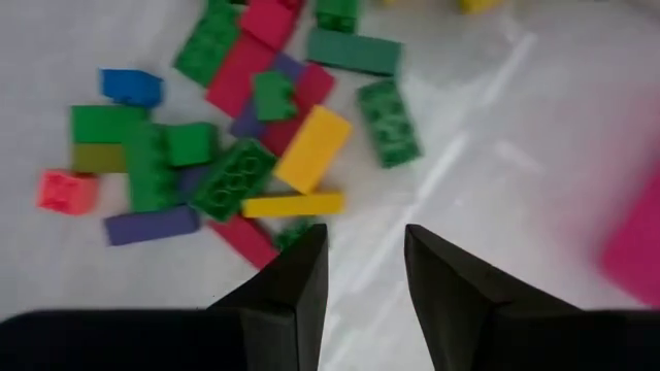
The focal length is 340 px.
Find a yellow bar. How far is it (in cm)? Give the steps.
Pixel: (320, 204)
Edge pixels: (242, 210), (344, 202)
Apparent span = √((344 - 242)² + (210 - 202)²) = 102 px
True span ≈ 7.7 cm
Distance = focal length × true span / apparent span = 340 × 7.7 / 102 = 25.7 cm
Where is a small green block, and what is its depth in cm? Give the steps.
Pixel: (193, 138)
Edge pixels: (168, 146), (217, 141)
Apparent span = √((217 - 168)² + (146 - 141)²) = 49 px
True span ≈ 3.5 cm
Distance = focal length × true span / apparent span = 340 × 3.5 / 49 = 24.3 cm
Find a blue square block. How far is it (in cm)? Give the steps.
Pixel: (131, 87)
Edge pixels: (130, 104), (132, 70)
Apparent span = √((132 - 130)² + (104 - 70)²) = 34 px
True span ≈ 2.5 cm
Distance = focal length × true span / apparent span = 340 × 2.5 / 34 = 25.0 cm
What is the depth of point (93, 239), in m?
0.29
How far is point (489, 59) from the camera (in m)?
0.26
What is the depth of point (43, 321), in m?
0.04
